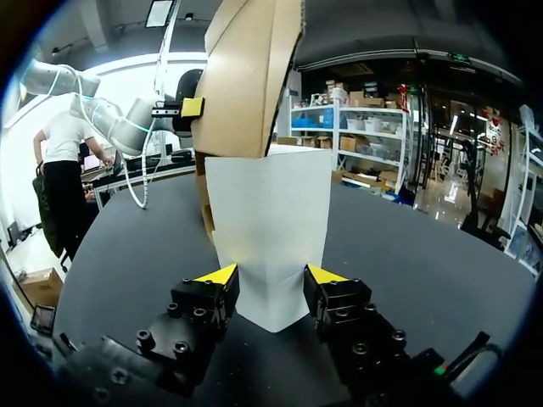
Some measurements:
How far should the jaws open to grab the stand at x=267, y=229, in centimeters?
7.5 centimeters
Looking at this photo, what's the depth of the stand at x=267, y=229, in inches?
3.3 inches
